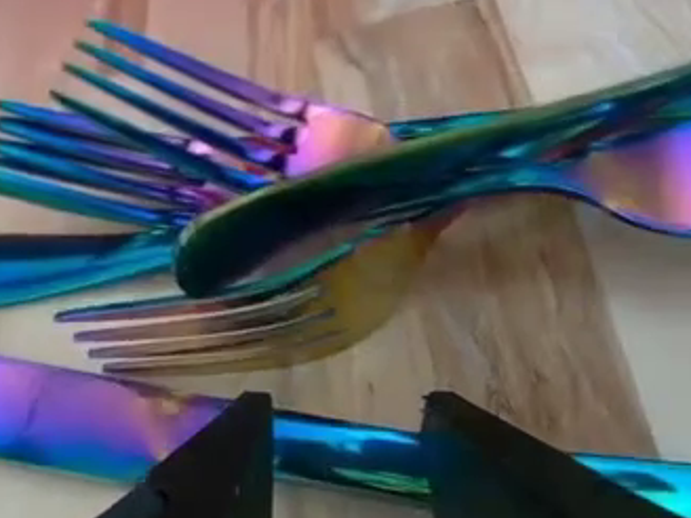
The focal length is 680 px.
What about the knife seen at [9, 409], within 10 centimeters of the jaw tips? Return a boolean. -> true
